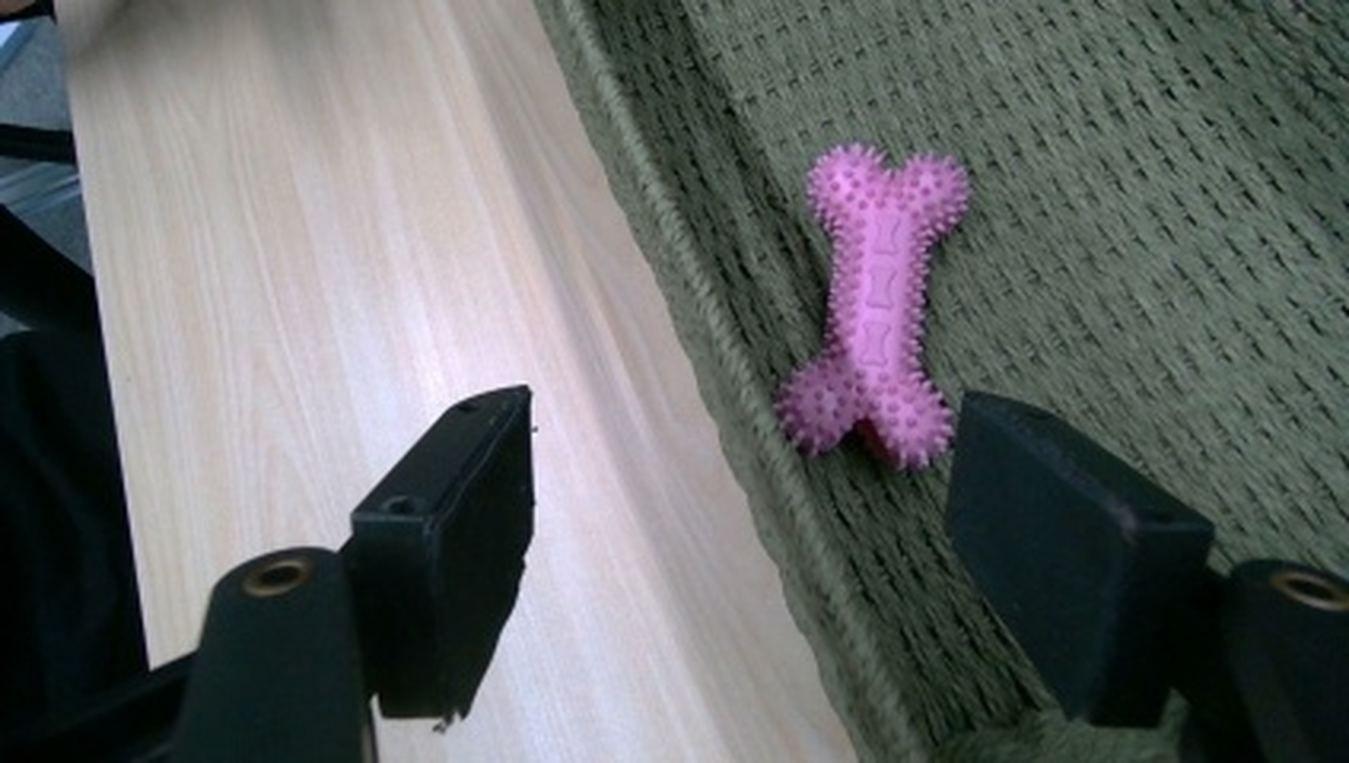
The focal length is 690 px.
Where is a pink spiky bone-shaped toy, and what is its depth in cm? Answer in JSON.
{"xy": [886, 211], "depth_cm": 24.7}
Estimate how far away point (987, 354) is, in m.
0.257
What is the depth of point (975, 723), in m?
0.223
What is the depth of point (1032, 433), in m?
0.083
